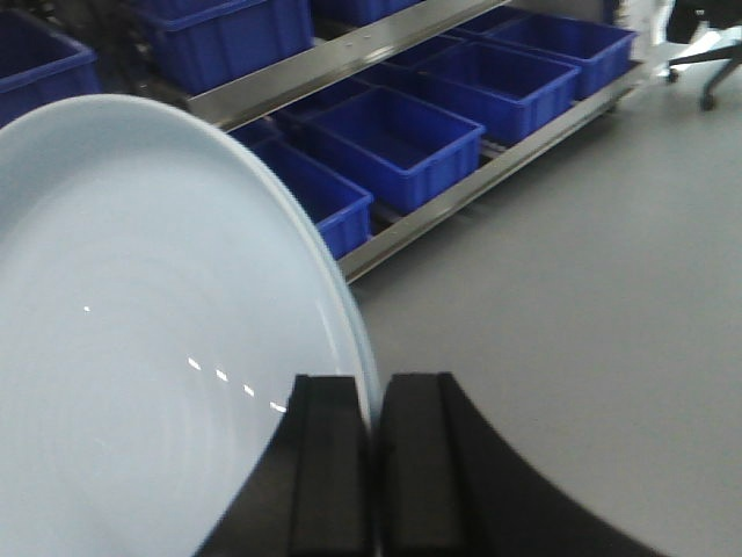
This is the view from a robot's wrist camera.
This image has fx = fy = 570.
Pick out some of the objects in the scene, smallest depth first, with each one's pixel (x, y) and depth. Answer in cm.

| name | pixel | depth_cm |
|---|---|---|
| blue plastic bin | [208, 49] | 115.6 |
| blue plastic bin | [39, 65] | 123.3 |
| blue plastic bin | [340, 210] | 161.6 |
| blue plastic bin | [405, 150] | 199.4 |
| blue plastic bin | [602, 52] | 202.4 |
| blue plastic bin | [514, 93] | 217.1 |

